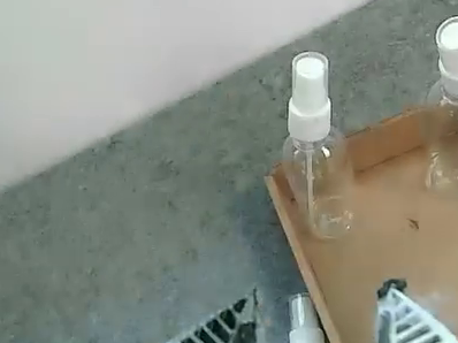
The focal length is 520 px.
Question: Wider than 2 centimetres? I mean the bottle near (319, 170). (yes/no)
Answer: Yes.

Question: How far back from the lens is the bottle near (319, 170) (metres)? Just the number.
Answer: 0.306

